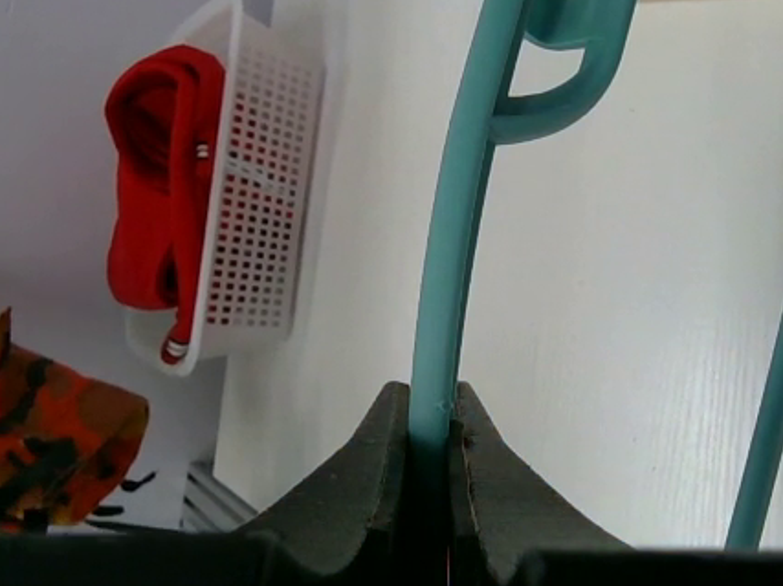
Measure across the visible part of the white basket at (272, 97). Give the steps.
True span ~ 29.9 cm
Edge pixels: (202, 358), (258, 22)
Span in pixels = sqrt((258 - 202)**2 + (358 - 22)**2) = 341 px
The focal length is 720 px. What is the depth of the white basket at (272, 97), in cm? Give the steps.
Distance = focal length * true span / span in pixels = 720 * 29.9 / 341 = 63.1 cm
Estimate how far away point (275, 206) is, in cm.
66.5
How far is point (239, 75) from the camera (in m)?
0.616
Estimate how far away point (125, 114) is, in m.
0.604
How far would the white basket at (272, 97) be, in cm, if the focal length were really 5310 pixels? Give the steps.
Distance = focal length * true span / span in pixels = 5310 * 29.9 / 341 = 465.6 cm
